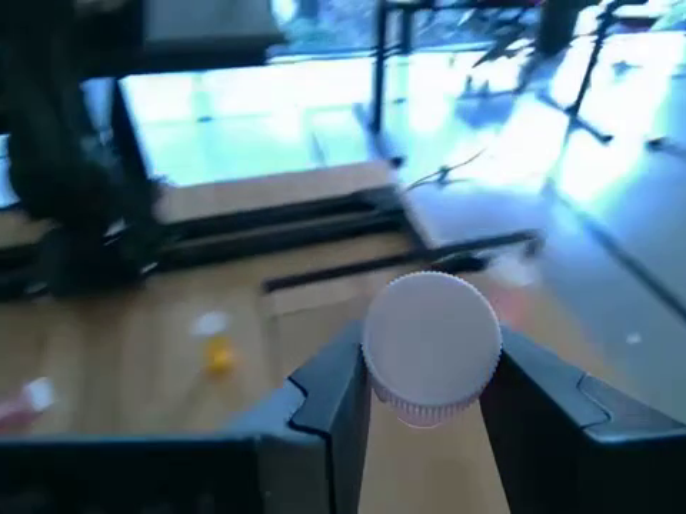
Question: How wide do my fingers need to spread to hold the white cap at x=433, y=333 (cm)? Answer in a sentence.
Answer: Edge to edge, the white cap at x=433, y=333 spans 2.7 centimeters.

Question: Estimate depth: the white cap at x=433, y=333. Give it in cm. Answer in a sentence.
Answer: The white cap at x=433, y=333 lies at roughly 8.6 centimeters from the camera.

